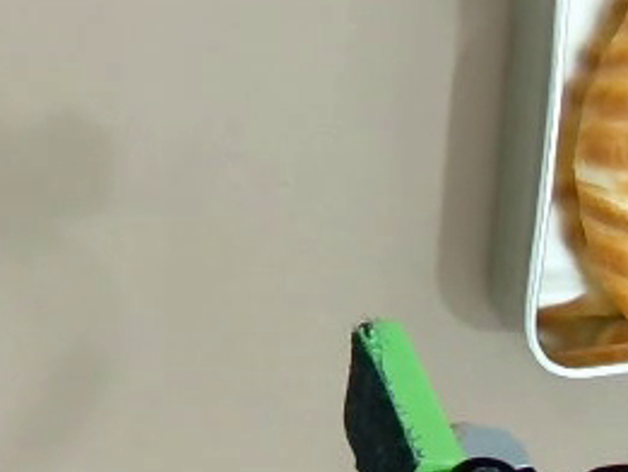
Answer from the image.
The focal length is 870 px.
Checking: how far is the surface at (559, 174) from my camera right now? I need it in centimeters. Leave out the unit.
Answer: 37.6
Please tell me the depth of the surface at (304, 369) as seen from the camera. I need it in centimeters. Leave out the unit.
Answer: 36.8
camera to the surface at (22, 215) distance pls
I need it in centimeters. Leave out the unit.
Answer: 32.0
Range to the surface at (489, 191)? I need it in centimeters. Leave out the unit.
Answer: 37.0
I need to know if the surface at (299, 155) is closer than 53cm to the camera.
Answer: Yes.
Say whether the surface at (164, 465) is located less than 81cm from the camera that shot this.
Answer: Yes.
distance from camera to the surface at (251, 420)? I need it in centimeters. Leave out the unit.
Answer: 36.8
